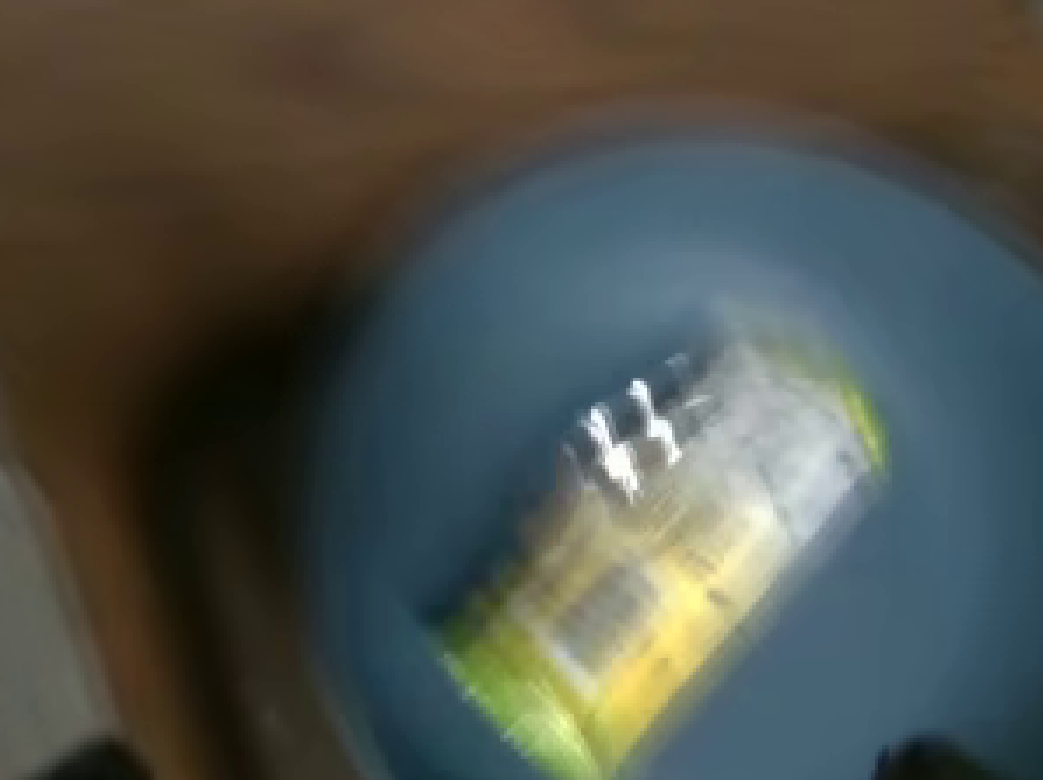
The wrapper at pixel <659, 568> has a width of 6.2 centimetres.
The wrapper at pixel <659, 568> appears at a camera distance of 25.6 centimetres.
